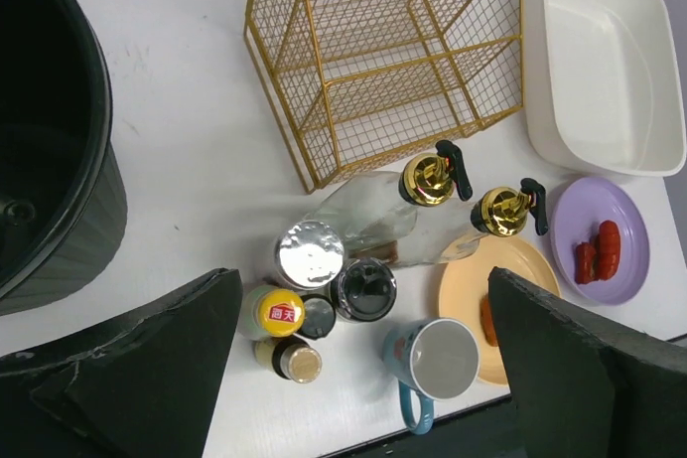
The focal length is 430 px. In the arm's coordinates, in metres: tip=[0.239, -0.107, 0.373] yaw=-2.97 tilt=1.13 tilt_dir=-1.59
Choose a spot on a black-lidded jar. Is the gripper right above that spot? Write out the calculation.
Black-lidded jar: pixel (362, 286)
Going straight down, the gripper lands at: (276, 297)
Gap right in the image ≈ 0.094 m
Gap up in the image ≈ 0.016 m
Image right, in the arm's axes = (cos(yaw), sin(yaw)) = (cos(-2.97), sin(-2.97)) = (-0.985, -0.171)
Image up, in the arm's axes = (-sin(yaw), cos(yaw)) = (0.171, -0.985)
Move = gap right × image right + gap up × image up = 0.094 × (-0.985, -0.171) + 0.016 × (0.171, -0.985) = (-0.090, -0.032) m
Goal = tip + move = (0.239, -0.107) + (-0.090, -0.032) = (0.149, -0.139) m
Distance to move = √((-0.090)² + (-0.032)²) = 0.096 m
Lined up (within 0.02 m)? 0.096 ≥ 0.02, so no
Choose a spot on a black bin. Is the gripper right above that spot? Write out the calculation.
Black bin: pixel (32, 189)
Going straight down, the gripper lands at: (276, 297)
Gap right in the image ≈ -0.213 m
Gap up in the image ≈ 0.107 m
Image right, in the arm's axes = (cos(yaw), sin(yaw)) = (cos(-2.97), sin(-2.97)) = (-0.985, -0.171)
Image up, in the arm's axes = (-sin(yaw), cos(yaw)) = (0.171, -0.985)
Move = gap right × image right + gap up × image up = -0.213 × (-0.985, -0.171) + 0.107 × (0.171, -0.985) = (0.228, -0.069) m
Goal = tip + move = (0.239, -0.107) + (0.228, -0.069) = (0.467, -0.176) m
Distance to move = √(0.228² + (-0.069)²) = 0.238 m
Lined up (within 0.02 m)? 0.238 ≥ 0.02, so no
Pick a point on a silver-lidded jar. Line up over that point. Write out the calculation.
Silver-lidded jar: pixel (307, 249)
Going straight down, the gripper lands at: (276, 297)
Gap right in the image ≈ 0.031 m
Gap up in the image ≈ 0.041 m
Image right, in the arm's axes = (cos(yaw), sin(yaw)) = (cos(-2.97), sin(-2.97)) = (-0.985, -0.171)
Image up, in the arm's axes = (-sin(yaw), cos(yaw)) = (0.171, -0.985)
Move = gap right × image right + gap up × image up = 0.031 × (-0.985, -0.171) + 0.041 × (0.171, -0.985) = (-0.024, -0.046) m
Goal = tip + move = (0.239, -0.107) + (-0.024, -0.046) = (0.215, -0.153) m
Distance to move = √((-0.024)² + (-0.046)²) = 0.052 m
Lined up before moving (within 0.02 m)? 0.052 ≥ 0.02, so no
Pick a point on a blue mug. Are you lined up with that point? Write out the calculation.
Blue mug: pixel (430, 351)
Going straight down, the gripper lands at: (276, 297)
Gap right in the image ≈ 0.176 m
Gap up in the image ≈ -0.046 m
Image right, in the arm's axes = (cos(yaw), sin(yaw)) = (cos(-2.97), sin(-2.97)) = (-0.985, -0.171)
Image up, in the arm's axes = (-sin(yaw), cos(yaw)) = (0.171, -0.985)
Move = gap right × image right + gap up × image up = 0.176 × (-0.985, -0.171) + (-0.046) × (0.171, -0.985) = (-0.181, 0.015) m
Goal = tip + move = (0.239, -0.107) + (-0.181, 0.015) = (0.058, -0.092) m
Distance to move = √((-0.181)² + 0.015²) = 0.182 m
Lined up (within 0.02 m)? 0.182 ≥ 0.02, so no
